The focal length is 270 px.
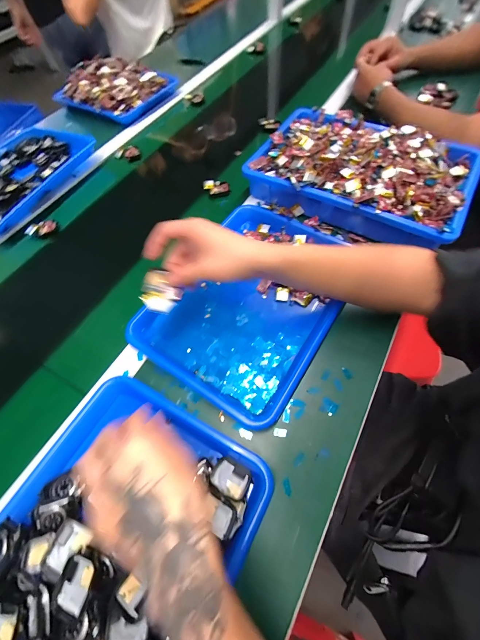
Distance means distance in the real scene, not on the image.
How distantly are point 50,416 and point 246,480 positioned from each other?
32.40 inches

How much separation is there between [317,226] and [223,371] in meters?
0.304

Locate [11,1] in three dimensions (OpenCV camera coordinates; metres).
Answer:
(-0.876, -1.220, 1.023)

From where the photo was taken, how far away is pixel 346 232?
1.546ft

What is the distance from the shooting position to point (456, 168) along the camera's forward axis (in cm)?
45.5

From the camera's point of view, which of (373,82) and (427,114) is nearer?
(427,114)

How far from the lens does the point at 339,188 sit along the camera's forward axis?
0.451m

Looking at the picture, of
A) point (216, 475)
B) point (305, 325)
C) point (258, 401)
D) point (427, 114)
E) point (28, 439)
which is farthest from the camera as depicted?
point (28, 439)

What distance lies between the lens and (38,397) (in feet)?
2.758

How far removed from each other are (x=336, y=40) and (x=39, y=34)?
1.660 metres

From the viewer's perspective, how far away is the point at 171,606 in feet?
0.579

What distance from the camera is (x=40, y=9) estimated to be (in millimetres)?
1012

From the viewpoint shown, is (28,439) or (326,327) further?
(28,439)

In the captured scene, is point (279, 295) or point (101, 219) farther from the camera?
point (101, 219)

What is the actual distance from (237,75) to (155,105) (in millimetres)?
530

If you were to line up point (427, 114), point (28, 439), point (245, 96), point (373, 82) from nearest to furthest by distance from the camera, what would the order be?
point (427, 114) → point (373, 82) → point (28, 439) → point (245, 96)

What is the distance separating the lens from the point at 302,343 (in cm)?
38.4

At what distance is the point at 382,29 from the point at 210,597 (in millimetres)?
1593

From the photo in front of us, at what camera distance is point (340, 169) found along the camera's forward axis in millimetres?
459

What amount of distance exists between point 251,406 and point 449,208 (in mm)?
422

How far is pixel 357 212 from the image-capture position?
0.439 m

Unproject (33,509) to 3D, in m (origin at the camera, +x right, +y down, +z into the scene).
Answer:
(-0.221, 0.204, 0.287)

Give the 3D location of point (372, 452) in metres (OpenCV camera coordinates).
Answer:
(0.212, 0.211, 0.427)
